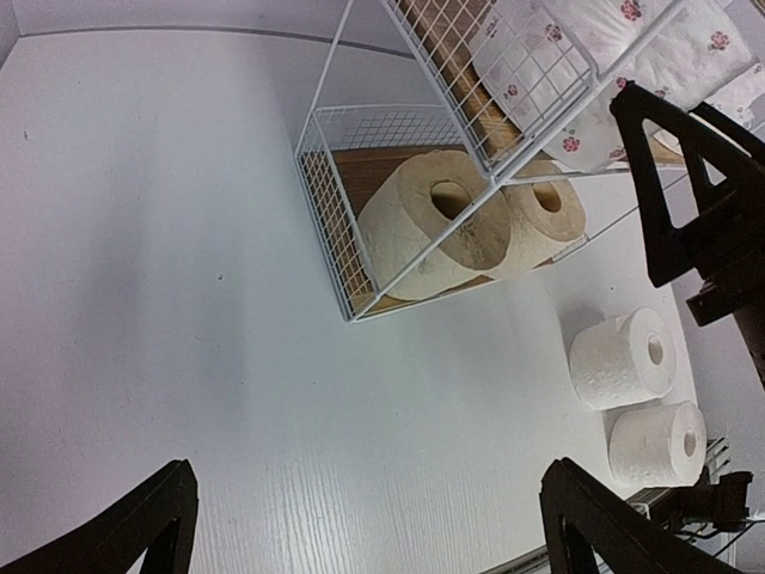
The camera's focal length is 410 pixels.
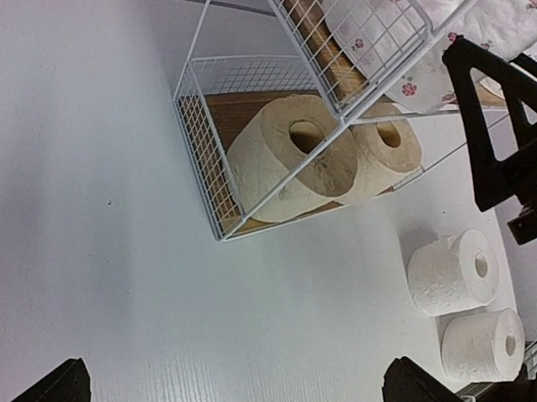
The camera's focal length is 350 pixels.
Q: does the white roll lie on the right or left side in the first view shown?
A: Right.
